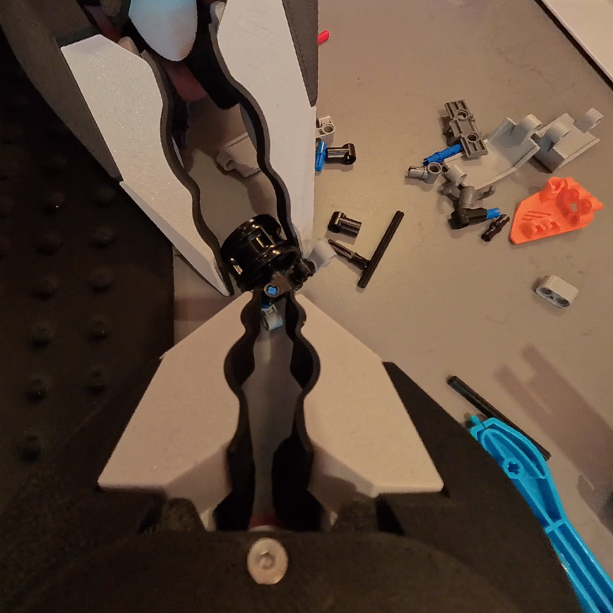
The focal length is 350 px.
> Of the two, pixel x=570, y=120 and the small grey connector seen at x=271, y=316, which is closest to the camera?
small grey connector seen at x=271, y=316
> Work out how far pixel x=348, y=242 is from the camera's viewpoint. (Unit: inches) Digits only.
7.2
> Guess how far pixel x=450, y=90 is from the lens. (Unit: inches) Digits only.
8.8
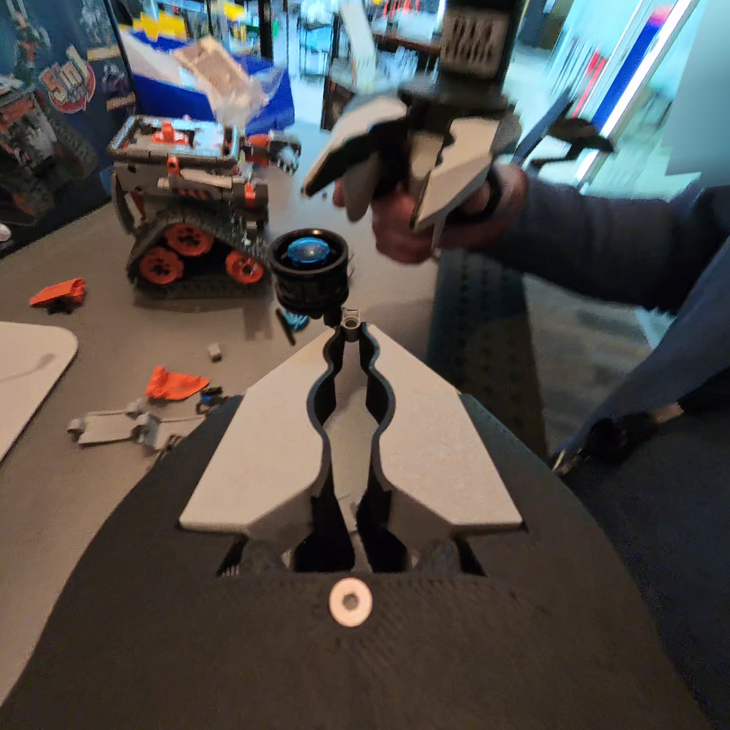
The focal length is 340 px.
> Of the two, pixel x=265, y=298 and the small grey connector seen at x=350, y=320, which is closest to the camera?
small grey connector seen at x=350, y=320
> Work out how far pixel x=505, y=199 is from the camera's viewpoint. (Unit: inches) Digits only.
10.2
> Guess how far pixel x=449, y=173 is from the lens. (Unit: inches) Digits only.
6.3
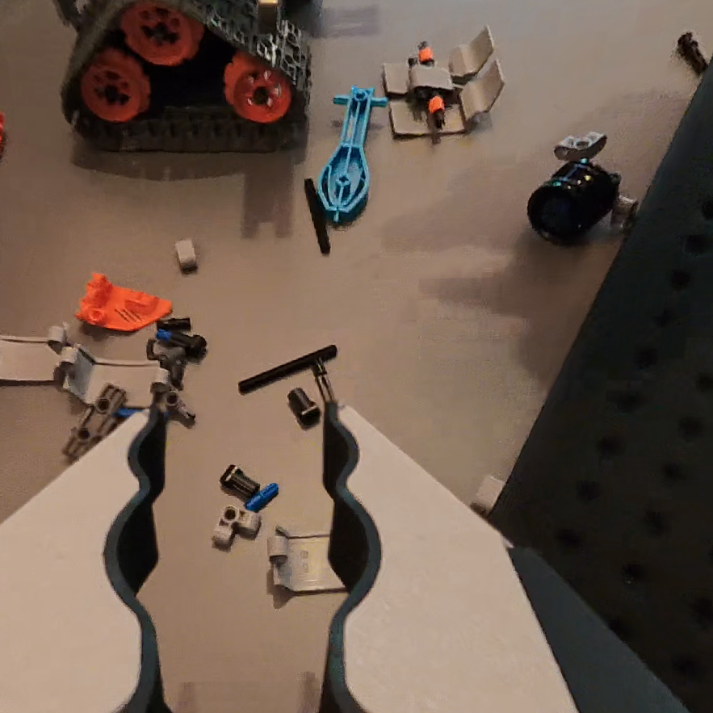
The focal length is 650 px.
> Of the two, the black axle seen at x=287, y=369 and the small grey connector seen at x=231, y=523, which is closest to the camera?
small grey connector
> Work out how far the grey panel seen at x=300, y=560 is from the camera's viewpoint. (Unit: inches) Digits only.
9.6
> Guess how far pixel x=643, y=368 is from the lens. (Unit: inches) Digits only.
11.1
